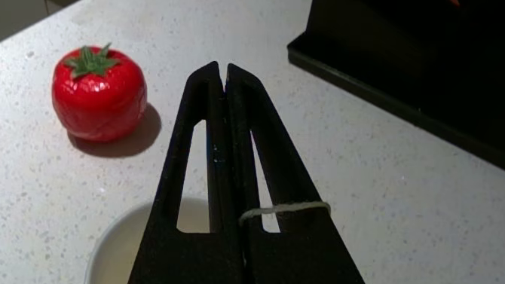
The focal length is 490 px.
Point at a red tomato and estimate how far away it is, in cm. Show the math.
Position in the image: (98, 77)
Endpoints: (96, 46), (101, 140)
Size in pixels = sqrt((101 - 96)^2 + (140 - 46)^2) = 94 px
True size ≈ 7.5 cm
Depth = focal length * true size / size in pixels = 490 * 7.5 / 94 = 39.1 cm
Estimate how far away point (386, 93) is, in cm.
43.4
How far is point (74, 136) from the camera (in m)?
0.411
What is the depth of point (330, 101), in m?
0.447
